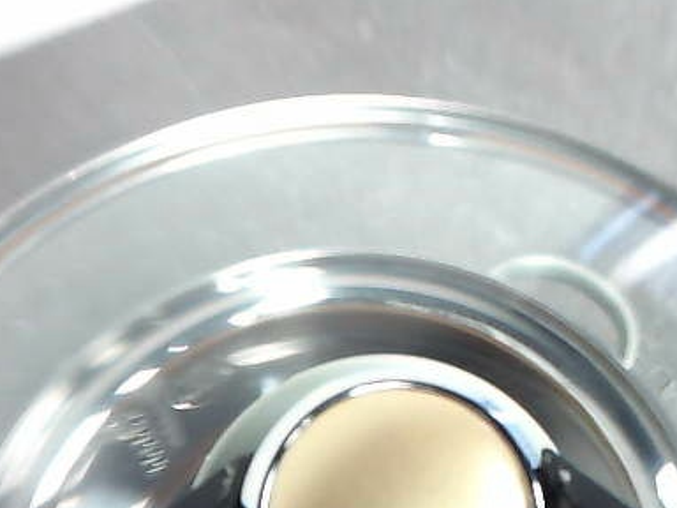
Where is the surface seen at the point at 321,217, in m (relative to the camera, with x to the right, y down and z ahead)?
(-0.010, -0.023, 0.509)

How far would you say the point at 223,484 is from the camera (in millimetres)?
115

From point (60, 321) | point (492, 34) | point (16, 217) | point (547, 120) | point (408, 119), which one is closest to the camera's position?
point (16, 217)

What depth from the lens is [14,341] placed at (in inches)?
18.39

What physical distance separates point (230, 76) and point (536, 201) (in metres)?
0.246

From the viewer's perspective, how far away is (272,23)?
2.111ft

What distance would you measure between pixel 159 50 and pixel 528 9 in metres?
0.288

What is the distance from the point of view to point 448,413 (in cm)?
10.9

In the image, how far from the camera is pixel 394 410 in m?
0.109

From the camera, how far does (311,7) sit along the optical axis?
2.151ft

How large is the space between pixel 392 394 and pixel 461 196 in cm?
41.0

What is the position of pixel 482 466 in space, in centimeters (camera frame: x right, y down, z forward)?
(1.9, 2.9, 10.5)

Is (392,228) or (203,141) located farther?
(392,228)

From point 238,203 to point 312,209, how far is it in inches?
1.84

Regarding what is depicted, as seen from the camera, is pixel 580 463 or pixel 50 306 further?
pixel 50 306

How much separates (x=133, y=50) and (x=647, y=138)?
381 millimetres

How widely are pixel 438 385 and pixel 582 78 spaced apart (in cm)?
53.3

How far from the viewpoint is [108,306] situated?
0.476 m

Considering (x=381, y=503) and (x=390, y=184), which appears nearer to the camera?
(x=381, y=503)

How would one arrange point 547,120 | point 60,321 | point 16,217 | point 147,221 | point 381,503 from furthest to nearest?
point 547,120 → point 147,221 → point 60,321 → point 16,217 → point 381,503

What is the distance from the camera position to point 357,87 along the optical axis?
0.597m

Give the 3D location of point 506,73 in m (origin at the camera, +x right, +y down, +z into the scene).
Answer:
(0.126, -0.135, 0.602)

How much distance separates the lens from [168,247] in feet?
1.635
